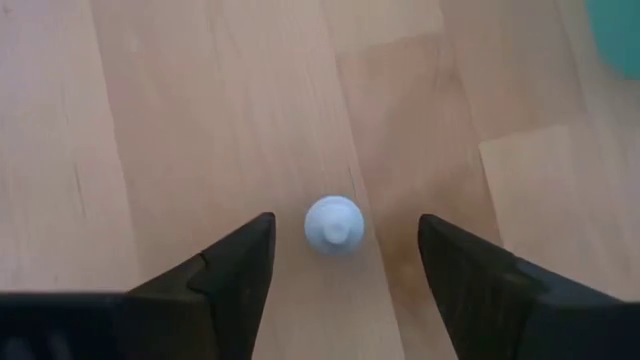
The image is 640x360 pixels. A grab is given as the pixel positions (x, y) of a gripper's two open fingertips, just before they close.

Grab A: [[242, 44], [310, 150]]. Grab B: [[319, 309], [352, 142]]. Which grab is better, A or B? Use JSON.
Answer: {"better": "B", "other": "misses"}

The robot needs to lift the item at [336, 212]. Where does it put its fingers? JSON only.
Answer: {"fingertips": [[286, 258], [376, 189]]}

